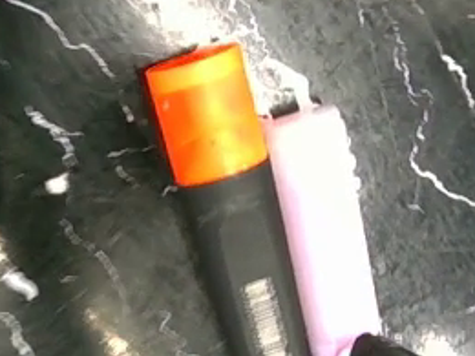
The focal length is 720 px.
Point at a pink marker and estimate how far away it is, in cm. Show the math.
Location: (307, 141)
Endpoints: (298, 287), (372, 272)
Span in pixels = sqrt((372 - 298)^2 + (287 - 272)^2) = 76 px
Real span: about 2.3 cm
Depth = focal length * real span / span in pixels = 720 * 2.3 / 76 = 21.8 cm
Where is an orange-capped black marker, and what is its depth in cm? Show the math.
Location: (201, 97)
Endpoints: (192, 226), (275, 204)
Span in pixels = sqrt((275 - 192)^2 + (226 - 204)^2) = 86 px
Real span: about 2.4 cm
Depth = focal length * real span / span in pixels = 720 * 2.4 / 86 = 20.1 cm
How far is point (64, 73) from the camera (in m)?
0.196
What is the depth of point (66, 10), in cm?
19.0
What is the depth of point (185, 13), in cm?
19.5
